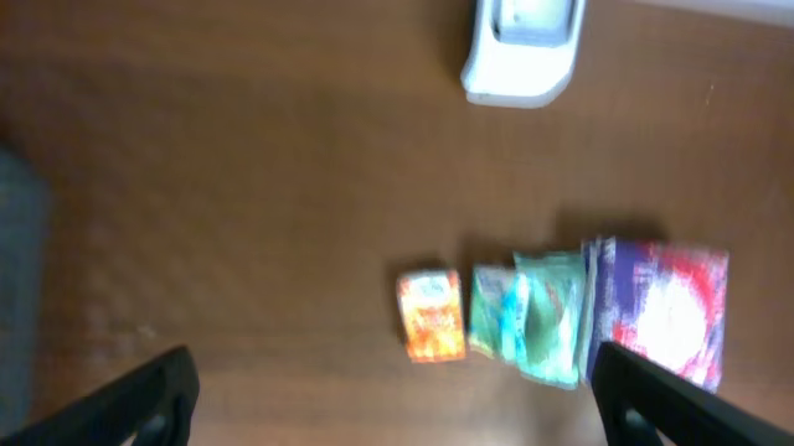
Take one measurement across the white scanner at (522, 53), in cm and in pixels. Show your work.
Physical span ~ 9.5 cm
Edges: (470, 53), (576, 53)
Apparent span = 576 - 470 = 106 px
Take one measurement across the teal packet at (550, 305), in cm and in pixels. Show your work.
Physical span ~ 12.2 cm
Edges: (550, 255), (550, 384)
Apparent span = 384 - 255 = 129 px
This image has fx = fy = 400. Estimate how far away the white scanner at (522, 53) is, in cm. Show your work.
Depth = focal length * physical span / apparent span = 400 * 9.5 / 106 = 35.8 cm
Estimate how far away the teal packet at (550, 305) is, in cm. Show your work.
Depth = focal length * physical span / apparent span = 400 * 12.2 / 129 = 37.8 cm
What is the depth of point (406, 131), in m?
0.397
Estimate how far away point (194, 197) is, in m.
0.371
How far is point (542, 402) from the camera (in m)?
0.410
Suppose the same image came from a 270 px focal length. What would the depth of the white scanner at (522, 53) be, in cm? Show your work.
Depth = focal length * physical span / apparent span = 270 * 9.5 / 106 = 24.2 cm
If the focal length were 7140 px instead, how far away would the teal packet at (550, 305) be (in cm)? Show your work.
Depth = focal length * physical span / apparent span = 7140 * 12.2 / 129 = 675.3 cm
